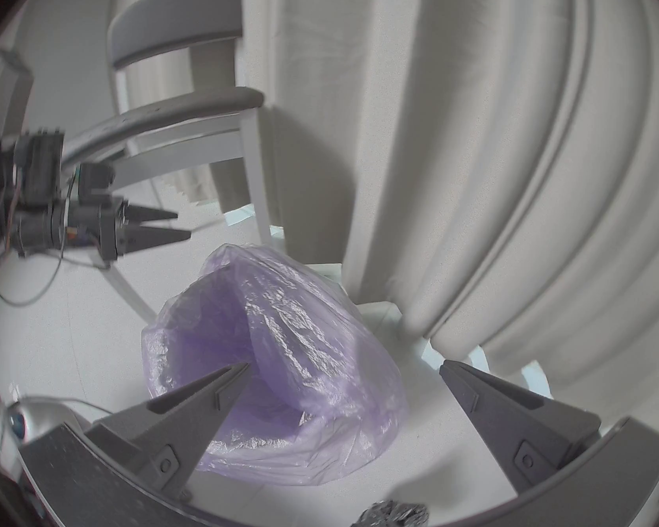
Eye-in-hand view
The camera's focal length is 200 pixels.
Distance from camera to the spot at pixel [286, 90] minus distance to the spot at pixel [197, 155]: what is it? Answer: Approximately 3.7 centimetres.
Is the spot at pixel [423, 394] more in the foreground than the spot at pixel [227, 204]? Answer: Yes.
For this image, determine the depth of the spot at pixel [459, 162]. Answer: Approximately 22.1 centimetres.
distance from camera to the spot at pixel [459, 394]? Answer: Approximately 7.1 centimetres.
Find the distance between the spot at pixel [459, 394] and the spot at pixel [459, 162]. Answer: Approximately 27.0 centimetres.
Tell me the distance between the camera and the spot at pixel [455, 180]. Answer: Approximately 23.6 centimetres.
